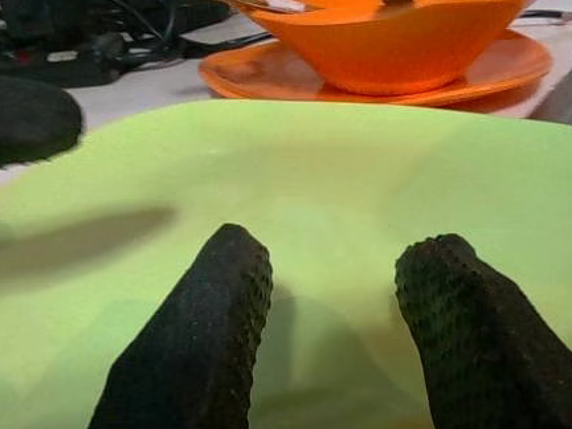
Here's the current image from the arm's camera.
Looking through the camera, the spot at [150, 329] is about 7.0 centimetres away.
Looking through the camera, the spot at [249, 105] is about 25.8 centimetres away.
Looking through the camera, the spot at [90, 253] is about 18.1 centimetres away.
